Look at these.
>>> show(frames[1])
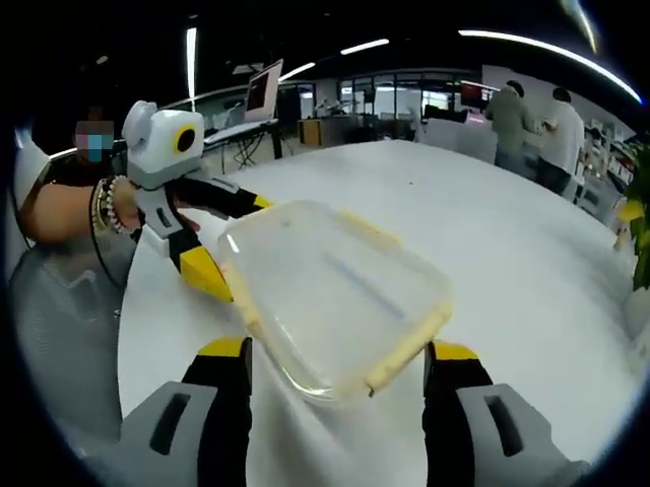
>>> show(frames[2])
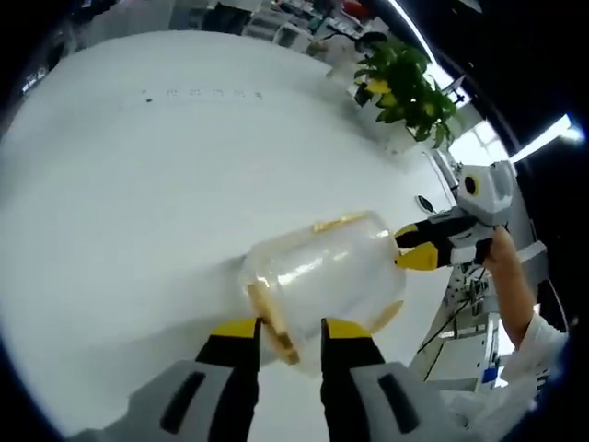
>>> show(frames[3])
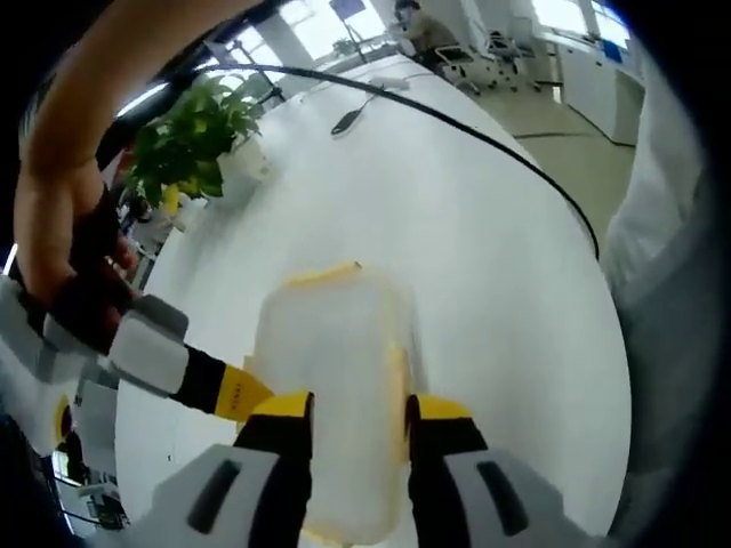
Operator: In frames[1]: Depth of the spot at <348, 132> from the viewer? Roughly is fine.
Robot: roughly 5.0 m
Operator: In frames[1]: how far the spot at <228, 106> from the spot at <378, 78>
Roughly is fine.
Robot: roughly 4.2 m
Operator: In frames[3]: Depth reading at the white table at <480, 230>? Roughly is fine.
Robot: roughly 0.2 m
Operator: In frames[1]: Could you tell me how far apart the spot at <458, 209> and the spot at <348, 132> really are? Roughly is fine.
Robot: roughly 5.5 m
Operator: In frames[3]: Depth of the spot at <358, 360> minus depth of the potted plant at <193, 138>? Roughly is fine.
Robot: roughly -0.1 m
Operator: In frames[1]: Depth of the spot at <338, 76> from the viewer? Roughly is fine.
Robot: roughly 4.9 m
